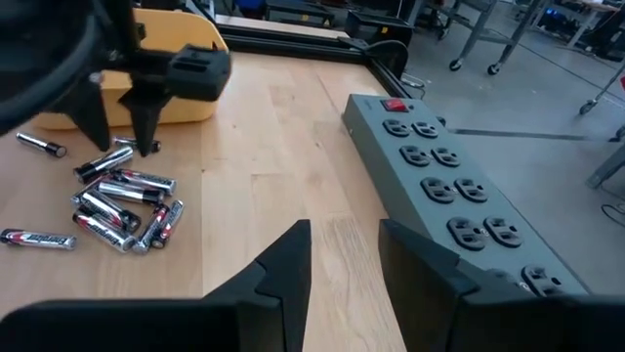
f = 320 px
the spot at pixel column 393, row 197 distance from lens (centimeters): 31
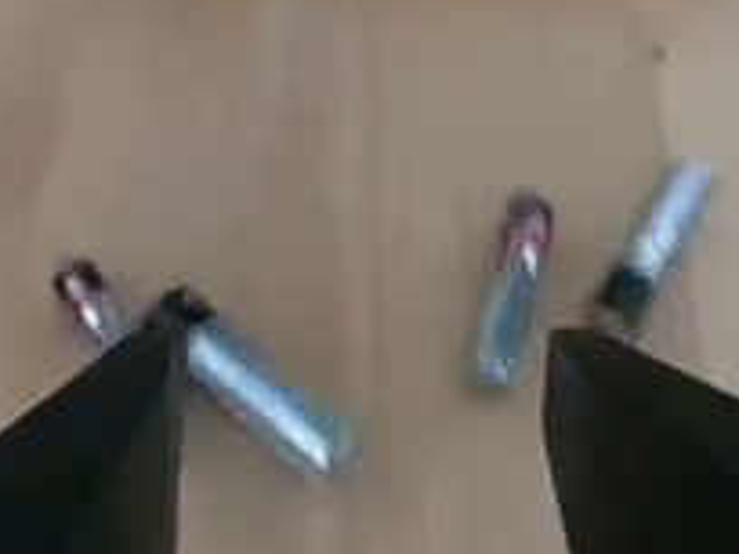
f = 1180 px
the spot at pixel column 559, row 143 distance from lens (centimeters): 26
